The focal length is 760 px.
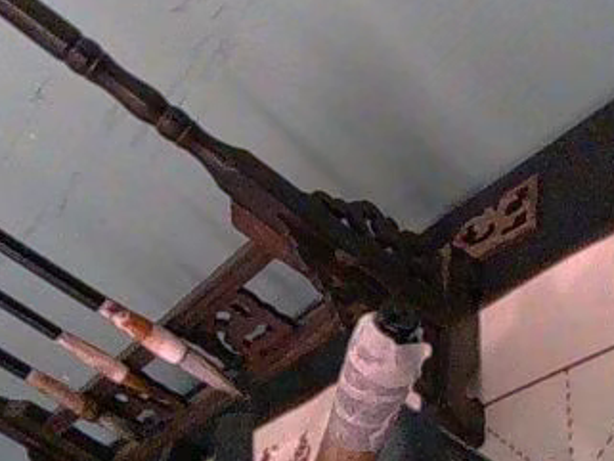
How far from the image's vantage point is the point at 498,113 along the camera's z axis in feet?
1.25

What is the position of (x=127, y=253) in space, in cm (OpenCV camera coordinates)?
(-12.2, 1.5, 51.2)

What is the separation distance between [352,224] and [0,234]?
15.2cm

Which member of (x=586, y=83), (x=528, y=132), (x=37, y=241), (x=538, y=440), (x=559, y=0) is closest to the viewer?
(x=538, y=440)

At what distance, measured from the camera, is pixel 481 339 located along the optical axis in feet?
1.08

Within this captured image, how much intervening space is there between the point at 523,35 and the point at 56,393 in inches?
11.50

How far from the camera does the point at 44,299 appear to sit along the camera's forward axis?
563 mm

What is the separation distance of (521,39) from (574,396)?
169 millimetres

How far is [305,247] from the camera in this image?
293 millimetres

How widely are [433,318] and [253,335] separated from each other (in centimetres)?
8.9

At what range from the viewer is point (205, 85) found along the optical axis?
0.40 meters

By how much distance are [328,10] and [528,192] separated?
0.426 feet

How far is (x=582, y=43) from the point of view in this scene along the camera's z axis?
345mm

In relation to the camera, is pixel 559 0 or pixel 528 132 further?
pixel 528 132

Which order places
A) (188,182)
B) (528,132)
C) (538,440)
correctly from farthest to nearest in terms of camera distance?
(188,182) → (528,132) → (538,440)

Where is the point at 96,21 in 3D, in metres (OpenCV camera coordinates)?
(-0.110, -0.109, 0.387)

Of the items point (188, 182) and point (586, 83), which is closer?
point (586, 83)

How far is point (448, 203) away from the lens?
1.401 ft

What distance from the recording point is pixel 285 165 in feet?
1.41

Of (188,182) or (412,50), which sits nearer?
(412,50)

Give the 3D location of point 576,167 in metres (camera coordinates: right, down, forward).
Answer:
(0.124, -0.029, 0.347)

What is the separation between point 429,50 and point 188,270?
0.768 ft

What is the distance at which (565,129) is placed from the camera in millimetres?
379
